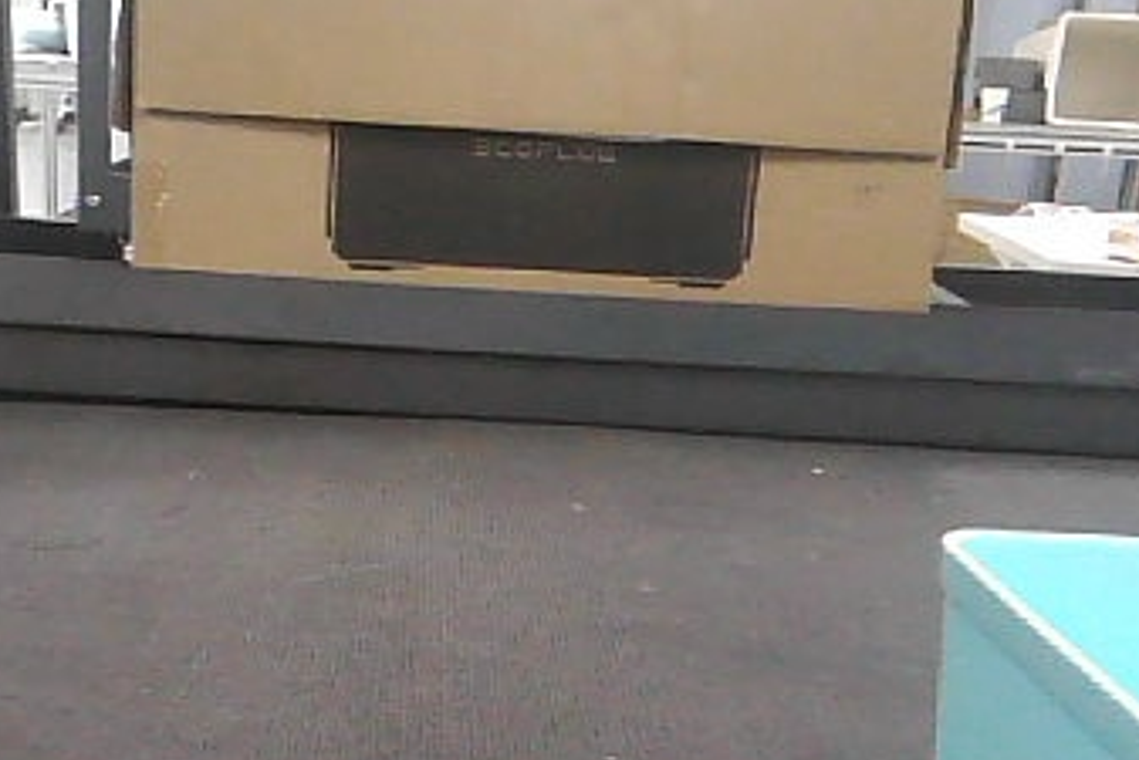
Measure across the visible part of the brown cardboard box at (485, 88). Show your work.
Physical size: about 46.6 cm
Opposite edges: (133, 68), (956, 116)
Size in pixels = sqrt((956 - 133)^2 + (116 - 68)^2) = 824 px
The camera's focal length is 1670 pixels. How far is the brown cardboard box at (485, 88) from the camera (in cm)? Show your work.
Distance = focal length * physical size / size in pixels = 1670 * 46.6 / 824 = 94.4 cm
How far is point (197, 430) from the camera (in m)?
0.928
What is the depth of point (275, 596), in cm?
68.3
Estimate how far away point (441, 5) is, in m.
0.928
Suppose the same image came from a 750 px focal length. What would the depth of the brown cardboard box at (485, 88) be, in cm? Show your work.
Distance = focal length * physical size / size in pixels = 750 * 46.6 / 824 = 42.4 cm
